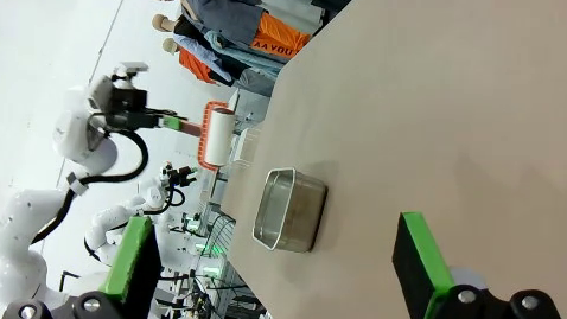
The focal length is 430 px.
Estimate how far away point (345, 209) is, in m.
0.545
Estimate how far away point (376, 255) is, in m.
0.428
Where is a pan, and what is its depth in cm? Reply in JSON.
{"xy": [293, 208], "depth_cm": 59.0}
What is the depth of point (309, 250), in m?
0.612
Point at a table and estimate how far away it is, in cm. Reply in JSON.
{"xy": [473, 56], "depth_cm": 37.4}
